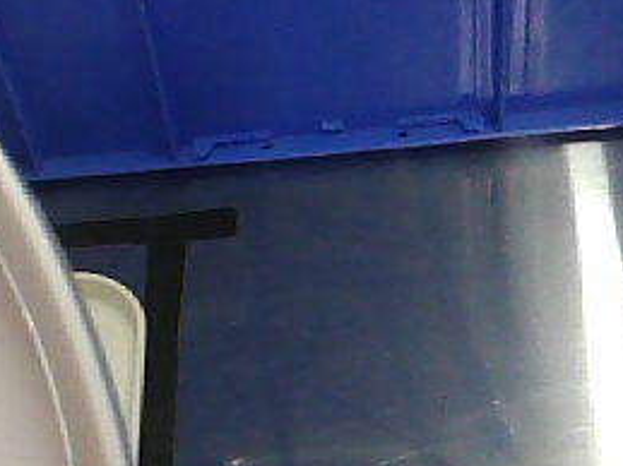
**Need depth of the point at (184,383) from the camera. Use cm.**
~44.8 cm.

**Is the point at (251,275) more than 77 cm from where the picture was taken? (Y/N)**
N.

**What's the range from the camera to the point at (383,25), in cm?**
~48.3 cm.

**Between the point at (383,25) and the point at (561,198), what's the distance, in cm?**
~9.9 cm.

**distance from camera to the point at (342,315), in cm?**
~46.5 cm.

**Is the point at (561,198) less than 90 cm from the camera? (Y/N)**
Y.

